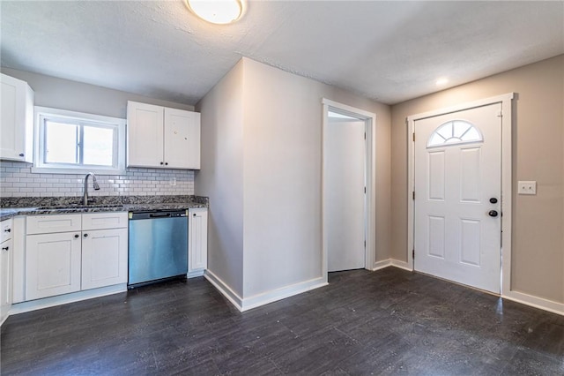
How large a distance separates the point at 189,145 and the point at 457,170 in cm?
342

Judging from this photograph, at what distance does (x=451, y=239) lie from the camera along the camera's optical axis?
3.00 meters

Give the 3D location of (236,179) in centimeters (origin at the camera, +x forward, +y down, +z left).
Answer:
(243, -8, 45)

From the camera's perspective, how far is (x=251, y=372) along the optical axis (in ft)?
4.94

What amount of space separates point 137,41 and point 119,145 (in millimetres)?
1569

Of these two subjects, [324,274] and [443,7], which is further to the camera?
[324,274]

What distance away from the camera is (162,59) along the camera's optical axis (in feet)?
7.77

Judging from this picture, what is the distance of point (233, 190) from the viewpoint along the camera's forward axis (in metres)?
2.50

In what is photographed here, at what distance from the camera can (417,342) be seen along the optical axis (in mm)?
1806

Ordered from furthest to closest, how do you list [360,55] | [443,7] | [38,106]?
[38,106]
[360,55]
[443,7]

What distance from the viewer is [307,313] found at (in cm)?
221

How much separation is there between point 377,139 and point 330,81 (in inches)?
45.5

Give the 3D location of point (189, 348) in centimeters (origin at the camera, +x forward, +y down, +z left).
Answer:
(173, 113, 66)

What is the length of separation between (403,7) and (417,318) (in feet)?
7.99

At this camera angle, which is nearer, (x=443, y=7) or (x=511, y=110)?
(x=443, y=7)

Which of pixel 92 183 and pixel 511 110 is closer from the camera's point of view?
pixel 511 110

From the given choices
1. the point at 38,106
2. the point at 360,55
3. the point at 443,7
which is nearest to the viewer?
the point at 443,7

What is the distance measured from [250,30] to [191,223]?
7.27ft

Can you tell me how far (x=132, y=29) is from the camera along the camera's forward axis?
1.92 m

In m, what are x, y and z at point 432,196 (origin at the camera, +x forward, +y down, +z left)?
(3.17, 0.11, -1.94)

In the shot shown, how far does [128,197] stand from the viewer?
3.21 m

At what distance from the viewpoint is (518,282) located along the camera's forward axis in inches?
97.3

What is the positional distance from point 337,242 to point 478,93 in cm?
238
